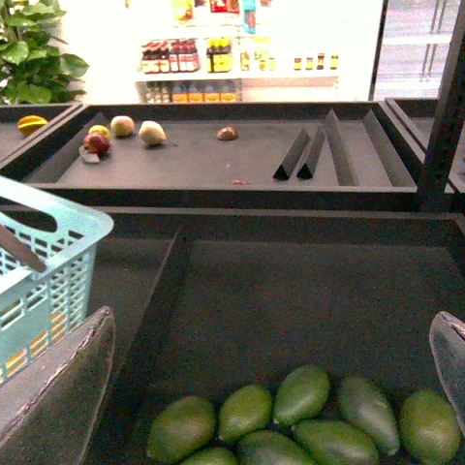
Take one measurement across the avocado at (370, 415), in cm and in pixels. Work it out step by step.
Actual span ≈ 5.3 cm
Edge pixels: (358, 428), (387, 398)
Span in pixels = √((387 - 358)² + (428 - 398)²) = 42 px
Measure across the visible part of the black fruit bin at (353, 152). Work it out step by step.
Actual span ≈ 113.5 cm
Edge pixels: (27, 151), (417, 157)
Span in pixels = √((417 - 27)² + (157 - 151)²) = 390 px
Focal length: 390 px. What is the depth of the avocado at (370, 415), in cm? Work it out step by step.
Depth = focal length · actual span / span in pixels = 390 · 5.3 / 42 = 49.2 cm
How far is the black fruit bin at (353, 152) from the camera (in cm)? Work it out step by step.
Depth = focal length · actual span / span in pixels = 390 · 113.5 / 390 = 113.5 cm
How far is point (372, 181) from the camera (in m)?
1.052
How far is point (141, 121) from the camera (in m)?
1.584
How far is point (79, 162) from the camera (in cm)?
122.5
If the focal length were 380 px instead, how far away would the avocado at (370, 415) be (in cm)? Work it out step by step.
Depth = focal length · actual span / span in pixels = 380 · 5.3 / 42 = 48.0 cm
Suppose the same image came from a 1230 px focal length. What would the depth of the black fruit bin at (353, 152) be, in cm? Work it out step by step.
Depth = focal length · actual span / span in pixels = 1230 · 113.5 / 390 = 358.0 cm
